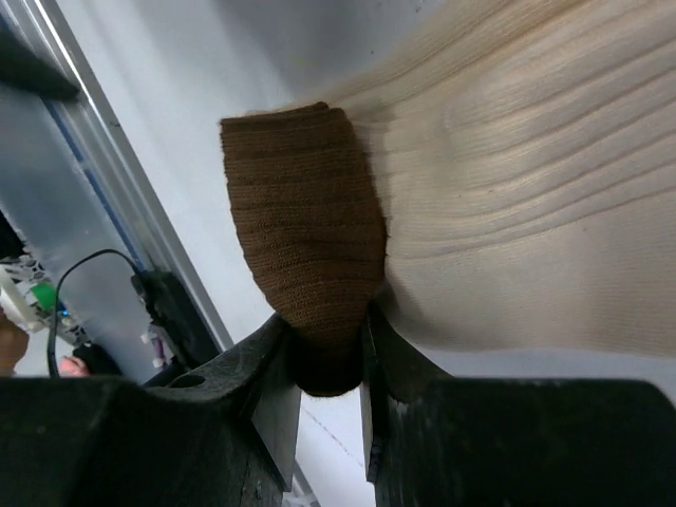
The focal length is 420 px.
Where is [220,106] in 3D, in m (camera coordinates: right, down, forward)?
(-0.050, -0.057, 0.163)

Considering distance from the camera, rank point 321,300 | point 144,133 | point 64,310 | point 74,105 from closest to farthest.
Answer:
point 321,300 < point 144,133 < point 74,105 < point 64,310

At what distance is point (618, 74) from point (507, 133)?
0.077ft

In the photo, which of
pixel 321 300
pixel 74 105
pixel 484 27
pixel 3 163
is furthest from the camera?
pixel 3 163

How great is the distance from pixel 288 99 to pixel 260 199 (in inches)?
1.81

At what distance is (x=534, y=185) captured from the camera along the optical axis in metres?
0.097

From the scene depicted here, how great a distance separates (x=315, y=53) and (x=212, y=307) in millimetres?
196

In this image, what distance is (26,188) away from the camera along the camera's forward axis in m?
0.443

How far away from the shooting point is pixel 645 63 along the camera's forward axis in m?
0.074

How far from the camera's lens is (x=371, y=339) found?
10.0 centimetres

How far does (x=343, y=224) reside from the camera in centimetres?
11.4

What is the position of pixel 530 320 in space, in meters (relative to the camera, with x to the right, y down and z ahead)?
(0.051, 0.019, 0.115)

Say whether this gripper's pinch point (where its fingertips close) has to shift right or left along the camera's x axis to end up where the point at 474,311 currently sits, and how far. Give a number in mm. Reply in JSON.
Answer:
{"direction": "right", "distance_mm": 44}

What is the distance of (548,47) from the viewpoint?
0.083 meters

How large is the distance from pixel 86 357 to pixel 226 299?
20.64 inches

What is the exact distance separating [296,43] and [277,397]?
0.332 ft

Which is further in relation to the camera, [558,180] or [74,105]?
[74,105]

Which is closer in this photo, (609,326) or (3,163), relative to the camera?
(609,326)

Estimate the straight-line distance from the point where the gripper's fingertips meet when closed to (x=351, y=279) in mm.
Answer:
35

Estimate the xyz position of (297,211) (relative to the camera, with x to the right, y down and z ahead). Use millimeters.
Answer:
(-13, -11, 111)

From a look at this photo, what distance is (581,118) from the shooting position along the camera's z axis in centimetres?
8.5

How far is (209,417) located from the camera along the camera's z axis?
47mm

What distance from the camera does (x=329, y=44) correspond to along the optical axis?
117 millimetres

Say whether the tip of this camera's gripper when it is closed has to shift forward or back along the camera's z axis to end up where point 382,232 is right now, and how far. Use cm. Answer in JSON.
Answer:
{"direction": "back", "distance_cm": 2.3}

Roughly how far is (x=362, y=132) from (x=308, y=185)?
0.085 feet

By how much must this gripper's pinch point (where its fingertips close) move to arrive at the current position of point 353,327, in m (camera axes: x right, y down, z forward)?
(0.007, 0.003, -0.032)

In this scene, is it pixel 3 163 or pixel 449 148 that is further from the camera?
pixel 3 163
